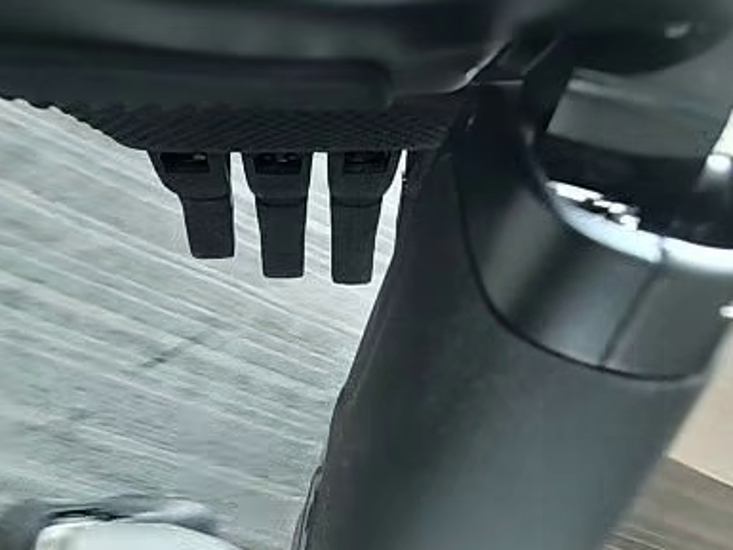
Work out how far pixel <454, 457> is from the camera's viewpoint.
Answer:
0.075 m
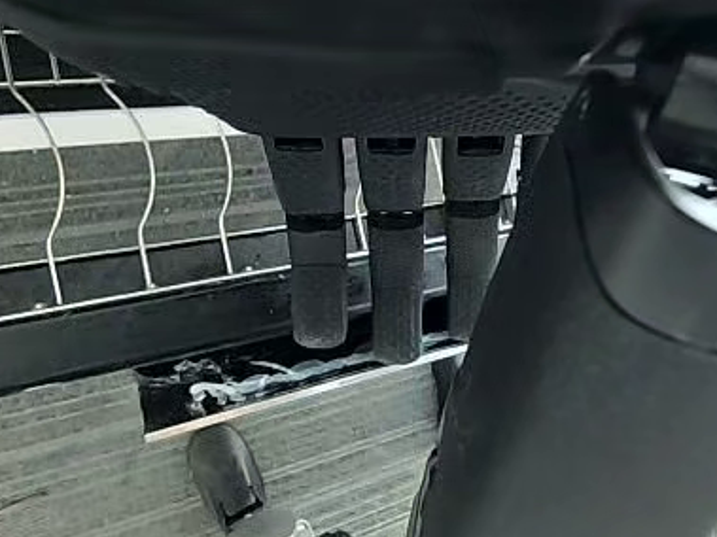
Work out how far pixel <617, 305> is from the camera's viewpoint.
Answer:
0.060 m
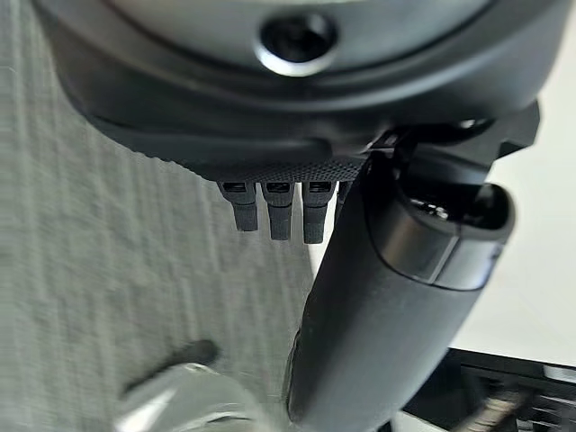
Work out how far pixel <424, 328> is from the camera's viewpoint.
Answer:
0.070 m
